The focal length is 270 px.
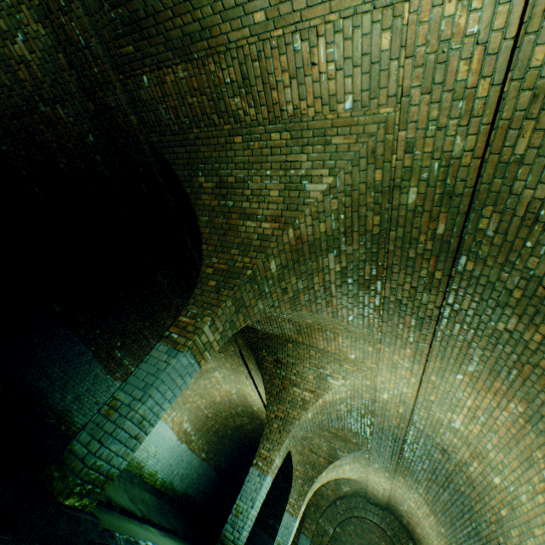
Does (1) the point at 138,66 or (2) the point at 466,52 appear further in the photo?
(1) the point at 138,66

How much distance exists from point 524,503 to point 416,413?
2.24 m

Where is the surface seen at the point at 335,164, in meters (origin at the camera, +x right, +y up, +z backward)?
(0.79, 1.36, -3.44)

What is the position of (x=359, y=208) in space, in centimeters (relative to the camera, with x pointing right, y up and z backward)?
(119, 88, -372)

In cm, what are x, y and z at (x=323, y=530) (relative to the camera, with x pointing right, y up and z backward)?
(234, -1190, -1259)

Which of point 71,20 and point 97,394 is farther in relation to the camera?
point 97,394

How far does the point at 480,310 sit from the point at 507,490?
3.48 m

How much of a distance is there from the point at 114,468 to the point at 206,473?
13.0 m

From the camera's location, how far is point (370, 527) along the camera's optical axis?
1268 centimetres

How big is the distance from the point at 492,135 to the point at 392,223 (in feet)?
4.27

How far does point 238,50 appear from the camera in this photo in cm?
327

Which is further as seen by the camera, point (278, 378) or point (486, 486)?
point (278, 378)

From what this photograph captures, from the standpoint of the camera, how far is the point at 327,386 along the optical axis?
6.81m

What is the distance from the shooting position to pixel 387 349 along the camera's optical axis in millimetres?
5309

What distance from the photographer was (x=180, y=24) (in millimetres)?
3301

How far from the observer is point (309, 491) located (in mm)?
10023

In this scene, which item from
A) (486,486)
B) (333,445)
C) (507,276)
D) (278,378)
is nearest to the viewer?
(507,276)

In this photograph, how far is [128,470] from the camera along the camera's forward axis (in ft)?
29.3

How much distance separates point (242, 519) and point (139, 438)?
468cm

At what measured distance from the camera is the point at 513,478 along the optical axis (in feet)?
14.6

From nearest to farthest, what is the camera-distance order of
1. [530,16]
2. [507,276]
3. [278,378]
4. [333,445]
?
[530,16] < [507,276] < [278,378] < [333,445]

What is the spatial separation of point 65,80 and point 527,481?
9.92 meters

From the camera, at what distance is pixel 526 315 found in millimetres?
3330
